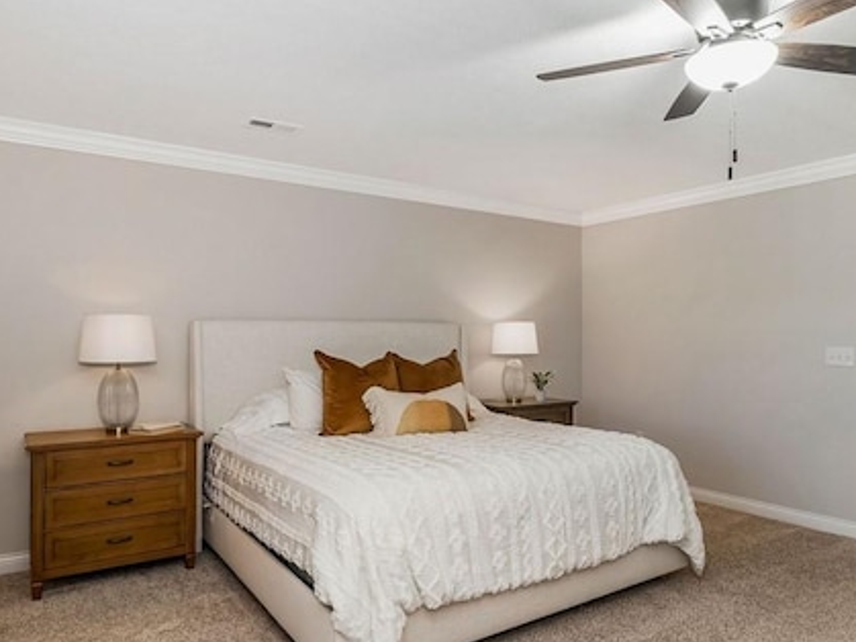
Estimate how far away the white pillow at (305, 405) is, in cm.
393.9
